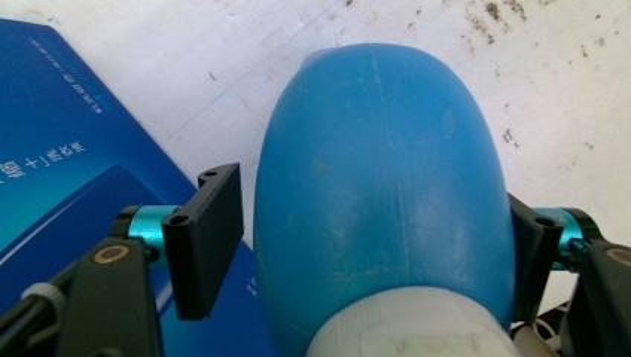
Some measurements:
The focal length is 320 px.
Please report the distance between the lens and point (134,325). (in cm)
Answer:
Close to 5.0 cm.
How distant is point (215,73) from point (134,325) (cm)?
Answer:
That's roughly 17.9 cm.
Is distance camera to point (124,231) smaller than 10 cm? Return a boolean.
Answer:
true
